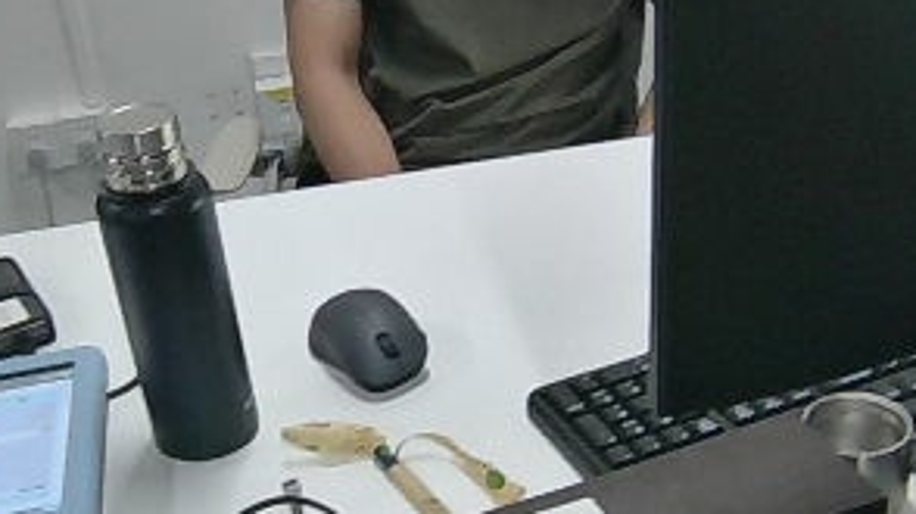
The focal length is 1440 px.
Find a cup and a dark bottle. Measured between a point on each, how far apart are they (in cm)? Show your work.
Cup: at (864, 428), depth: about 79.8 cm
Dark bottle: at (157, 210), depth: about 83.8 cm
Difference across the image: about 41.6 cm
Depth difference = 83.8 - 79.8 = 4.0 cm
Distance = sqrt(difference across the image^2 + depth difference^2) = sqrt(41.6^2 + 4.0^2) = 41.8 cm
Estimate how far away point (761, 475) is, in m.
0.731
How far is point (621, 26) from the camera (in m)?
1.577
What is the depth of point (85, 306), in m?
1.112
